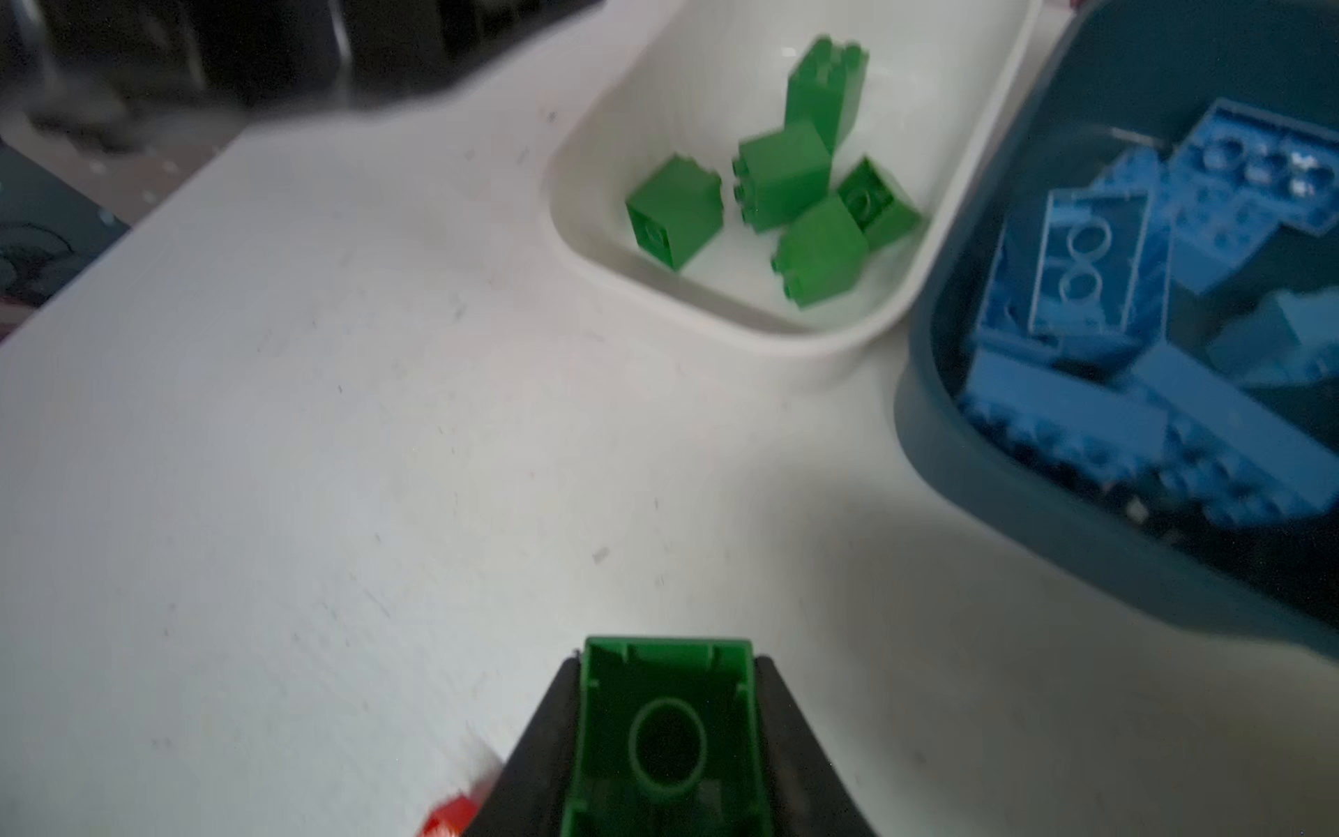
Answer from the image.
### Answer right or left: where is the blue lego at 1043,411 relative to the green brick at 783,164 in the photo?
Right.

### hey, in this photo is the green lego at 676,207 on the left or right side of the blue lego at 1043,411?
Left.

### With an aperture of 1 inch, is the gripper too narrow for the green lego at 676,207?
Yes.

### In this photo, would you say the blue lego at 1043,411 is down or up from the green lego at 676,207?
Down.

### The blue lego at 1043,411 stays where it is. Does the green brick at 783,164 need to move up or down in the image to get there?
Down.

